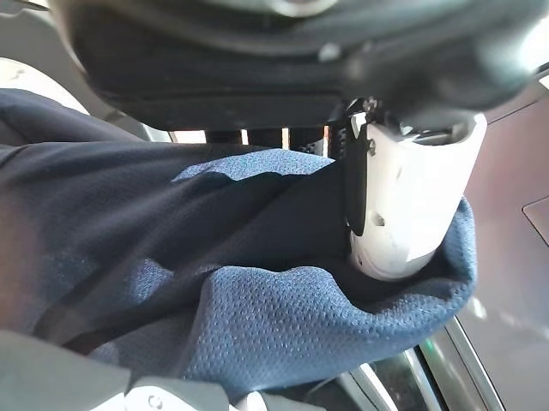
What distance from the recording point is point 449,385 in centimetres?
21.7

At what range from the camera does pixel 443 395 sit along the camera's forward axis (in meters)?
0.216

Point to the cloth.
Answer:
[258, 291]
